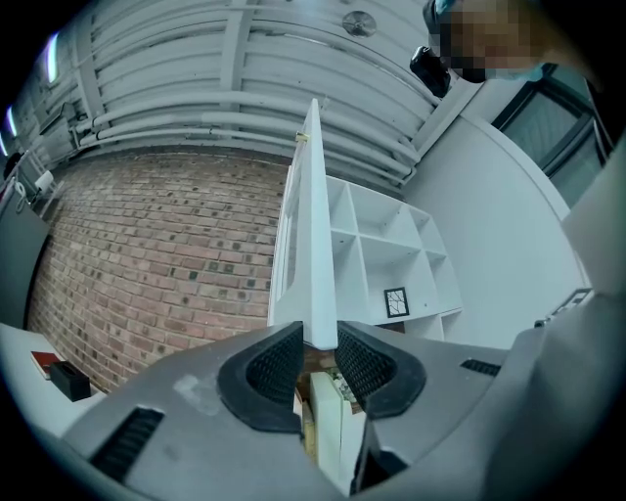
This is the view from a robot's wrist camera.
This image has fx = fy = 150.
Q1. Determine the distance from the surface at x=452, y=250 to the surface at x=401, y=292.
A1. Roughly 30.0 inches.

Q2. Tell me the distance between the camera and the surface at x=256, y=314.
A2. Depth: 22.5 inches.

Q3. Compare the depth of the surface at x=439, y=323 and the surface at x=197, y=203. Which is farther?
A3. The farther one is the surface at x=197, y=203.

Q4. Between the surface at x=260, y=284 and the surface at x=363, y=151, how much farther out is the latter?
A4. 16.8 inches farther.

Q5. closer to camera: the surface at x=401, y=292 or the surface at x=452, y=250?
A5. The surface at x=401, y=292 is in front.

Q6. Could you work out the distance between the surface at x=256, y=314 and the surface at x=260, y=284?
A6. About 5.3 inches apart.

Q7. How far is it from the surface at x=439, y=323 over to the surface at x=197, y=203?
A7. It's about 54.4 inches.

